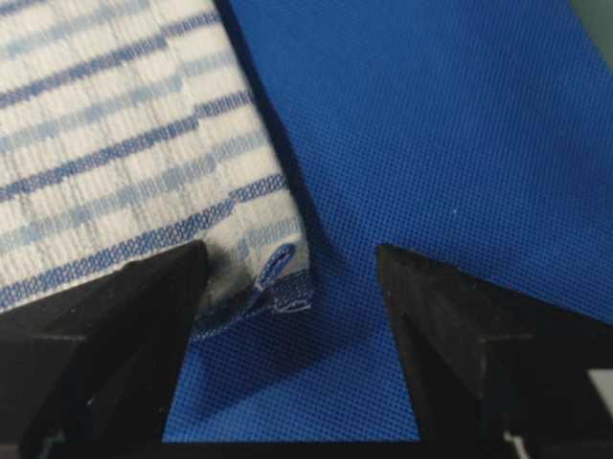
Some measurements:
- How far away does the point at x=141, y=317 sit from the point where this was shot? Round it.
- 10 cm.
- What's the length of the vector from the point at x=48, y=163 to the point at x=117, y=184? Round it.
- 2 cm.
- For the log: distance between the point at x=283, y=29 and the point at x=338, y=360? Round it.
- 10 cm.
- Hey, which is nearer the camera, the point at x=507, y=416 or the point at x=48, y=163?
- The point at x=507, y=416.
- Camera-to-point at x=338, y=360 range? Round it.
- 16 cm.
